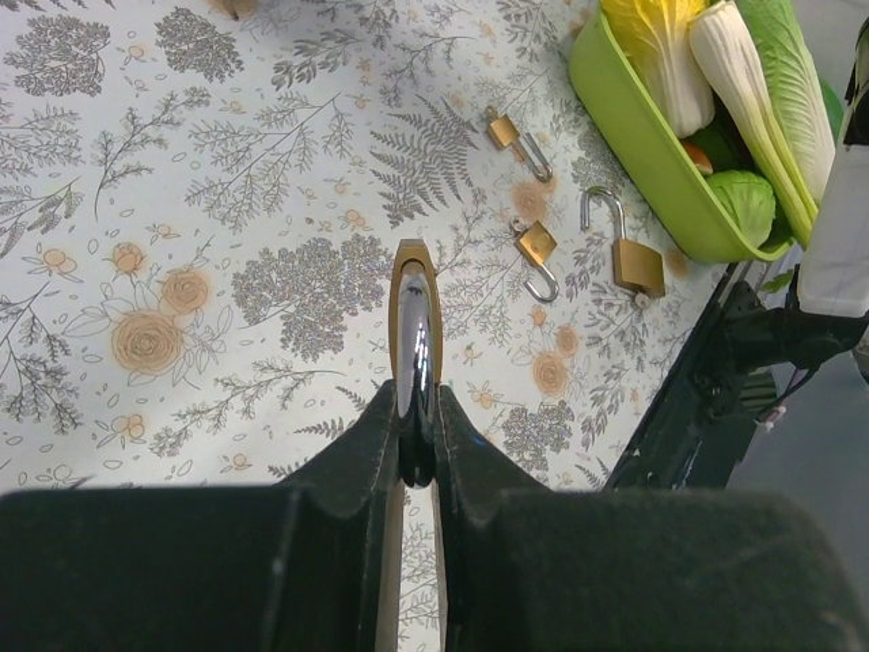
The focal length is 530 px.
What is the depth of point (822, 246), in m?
0.456
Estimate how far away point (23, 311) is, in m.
0.300
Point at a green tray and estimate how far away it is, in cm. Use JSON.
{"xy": [614, 95], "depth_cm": 56.3}
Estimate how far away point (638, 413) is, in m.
0.528
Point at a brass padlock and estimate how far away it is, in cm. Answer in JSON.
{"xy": [638, 264], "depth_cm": 56.7}
